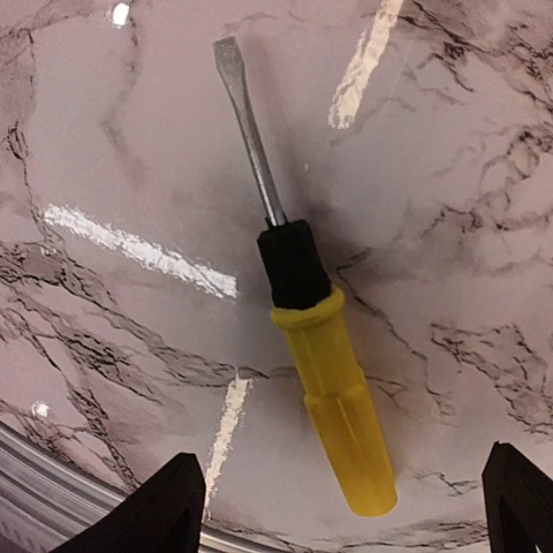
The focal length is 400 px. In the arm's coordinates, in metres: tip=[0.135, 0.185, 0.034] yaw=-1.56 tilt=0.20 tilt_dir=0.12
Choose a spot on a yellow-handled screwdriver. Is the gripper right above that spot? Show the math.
Yellow-handled screwdriver: at (324, 381)
Spot straight below the gripper: (345, 447)
Error right in the picture ≈ -0.006 m
Error up in the picture ≈ 0.022 m
Picture right, in the arm's axes = (cos(yaw), sin(yaw)) = (cos(-1.56), sin(-1.56)) = (0.011, -1.000)
Picture up, in the arm's axes = (-sin(yaw), cos(yaw)) = (1.000, 0.011)
Move = error right × picture right + error up × picture up = -0.006 × (0.011, -1.000) + 0.022 × (1.000, 0.011) = (0.022, 0.006) m
Goal = tip + move = (0.135, 0.185) + (0.022, 0.006) = (0.157, 0.191) m
Length of the move = √(0.022² + 0.006²) = 0.023 m
Lined up (within 0.02 m)? 0.023 ≥ 0.02, so no
